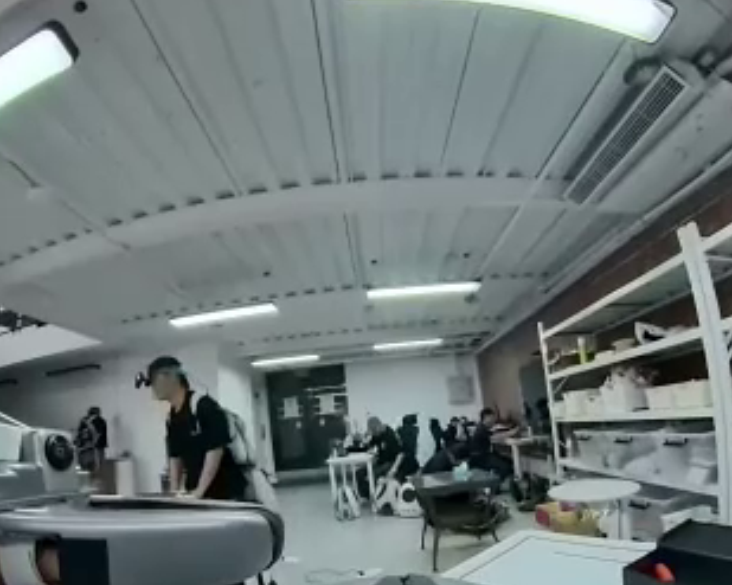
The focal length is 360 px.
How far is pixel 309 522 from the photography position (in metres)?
3.661

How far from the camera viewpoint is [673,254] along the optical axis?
2347 millimetres

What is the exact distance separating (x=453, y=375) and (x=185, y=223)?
14.526ft

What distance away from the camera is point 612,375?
2287 mm

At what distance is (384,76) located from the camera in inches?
77.17

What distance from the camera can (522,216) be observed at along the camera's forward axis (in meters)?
3.309

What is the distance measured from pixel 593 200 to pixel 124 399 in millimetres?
6371

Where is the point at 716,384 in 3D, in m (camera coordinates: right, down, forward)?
(1.767, 0.345, 1.293)

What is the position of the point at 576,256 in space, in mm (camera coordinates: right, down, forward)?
(2502, -537, 4005)

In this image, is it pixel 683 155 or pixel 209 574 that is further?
pixel 683 155

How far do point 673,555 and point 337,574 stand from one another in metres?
2.561

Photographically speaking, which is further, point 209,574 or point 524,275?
point 524,275

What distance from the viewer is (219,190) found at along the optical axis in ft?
8.849

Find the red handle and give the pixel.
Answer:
(666, 574)

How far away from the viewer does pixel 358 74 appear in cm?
193.9

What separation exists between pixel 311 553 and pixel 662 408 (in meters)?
3.058

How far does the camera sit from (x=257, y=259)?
145.87 inches

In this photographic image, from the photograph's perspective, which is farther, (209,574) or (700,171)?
(700,171)
